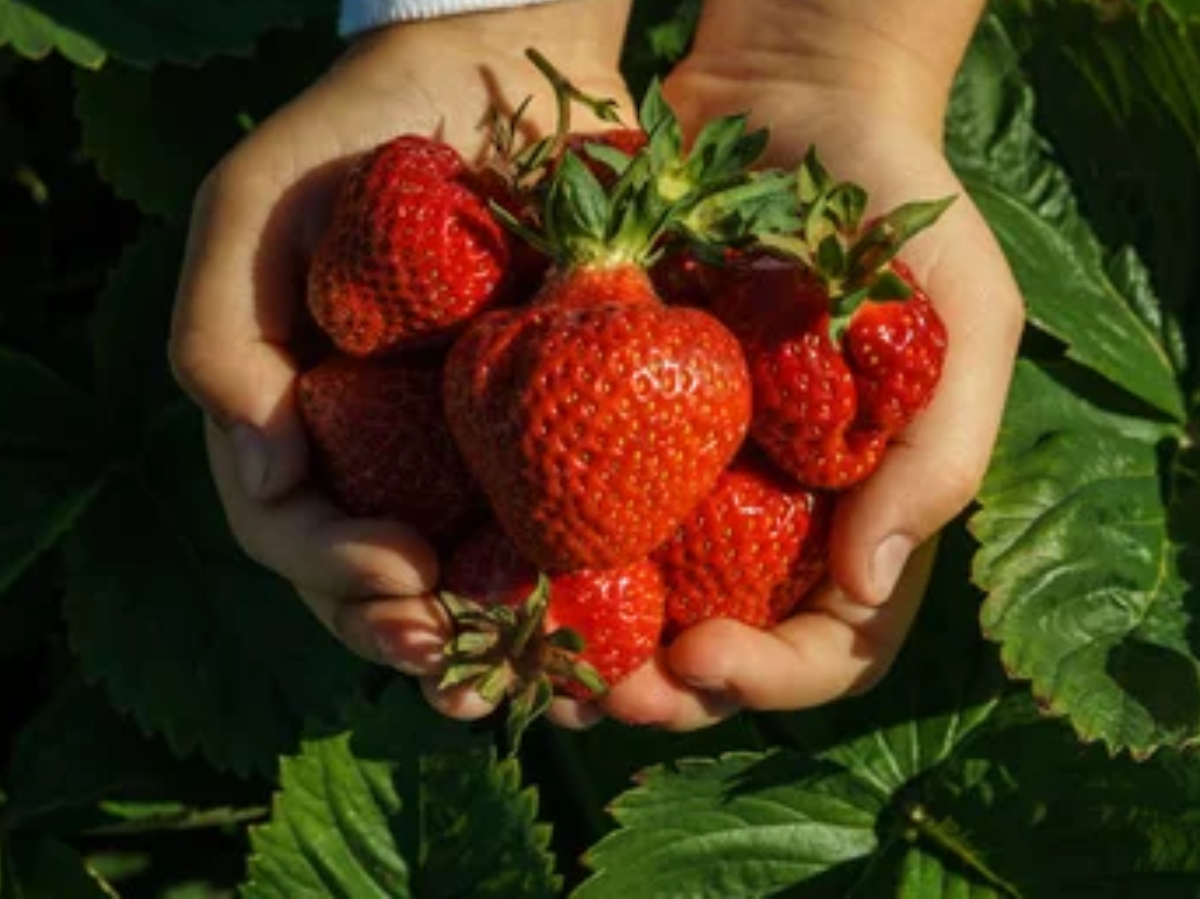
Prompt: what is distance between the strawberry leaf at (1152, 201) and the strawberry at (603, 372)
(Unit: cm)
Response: 15 centimetres

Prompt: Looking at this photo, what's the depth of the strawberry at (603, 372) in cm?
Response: 48 centimetres

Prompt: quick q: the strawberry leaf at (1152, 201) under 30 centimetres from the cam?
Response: no

